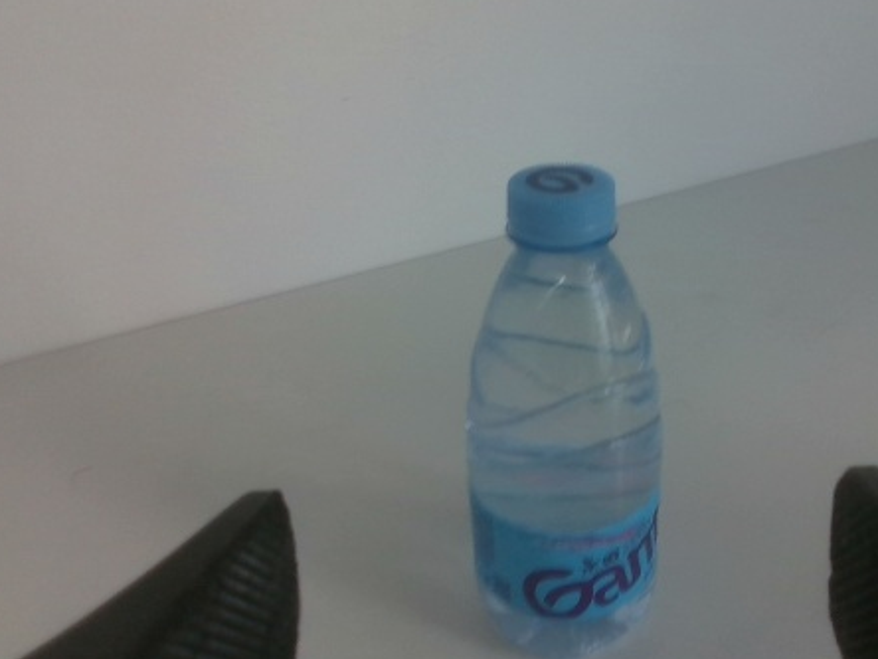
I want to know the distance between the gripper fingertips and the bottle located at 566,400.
13.3 cm
